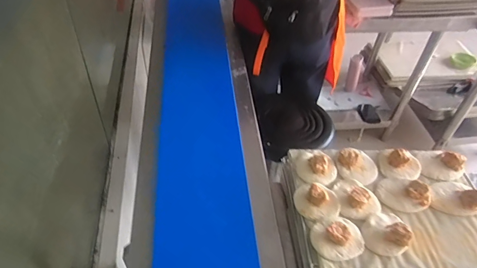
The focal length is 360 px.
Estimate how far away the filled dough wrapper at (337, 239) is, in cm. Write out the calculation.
Edge pixels: (310, 239), (363, 239)
Real span ≈ 10.1 cm
Apparent span = 363 - 310 = 53 px
Depth = focal length × real span / apparent span = 360 × 10.1 / 53 = 68.6 cm
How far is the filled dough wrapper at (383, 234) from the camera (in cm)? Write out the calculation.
Edge pixels: (361, 234), (413, 234)
Real span ≈ 10.0 cm
Apparent span = 413 - 361 = 52 px
Depth = focal length × real span / apparent span = 360 × 10.0 / 52 = 69.2 cm
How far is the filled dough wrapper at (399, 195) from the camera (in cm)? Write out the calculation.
Edge pixels: (375, 193), (431, 196)
Real span ≈ 12.0 cm
Apparent span = √((431 - 375)² + (196 - 193)²) = 56 px
Depth = focal length × real span / apparent span = 360 × 12.0 / 56 = 77.1 cm
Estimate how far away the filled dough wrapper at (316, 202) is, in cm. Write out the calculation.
Edge pixels: (294, 201), (339, 202)
Real span ≈ 9.4 cm
Apparent span = √((339 - 294)² + (202 - 201)²) = 45 px
Depth = focal length × real span / apparent span = 360 × 9.4 / 45 = 75.2 cm
